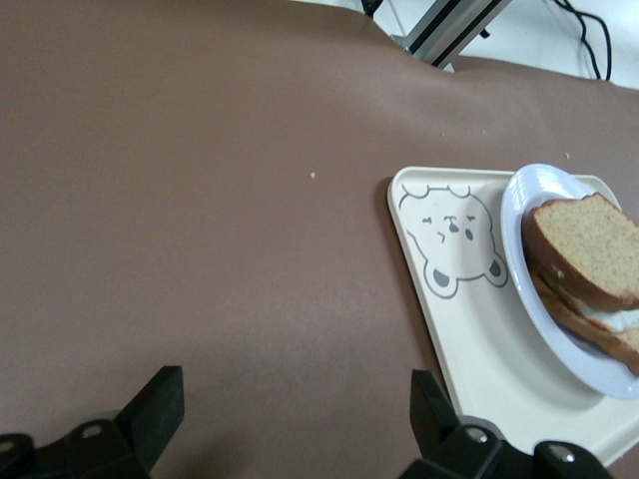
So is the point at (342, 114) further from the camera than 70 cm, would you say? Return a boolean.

False

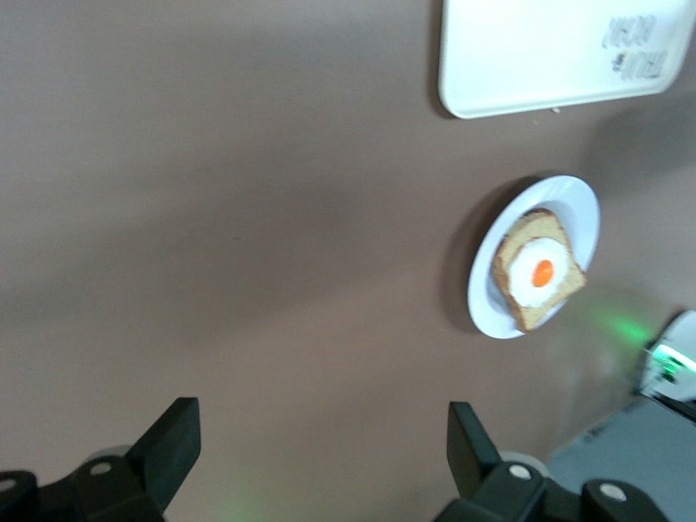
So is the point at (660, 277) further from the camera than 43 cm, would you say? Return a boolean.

True

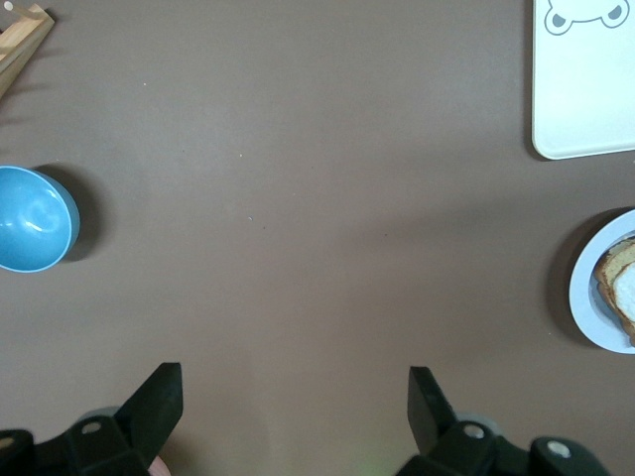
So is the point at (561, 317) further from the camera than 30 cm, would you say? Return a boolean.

True

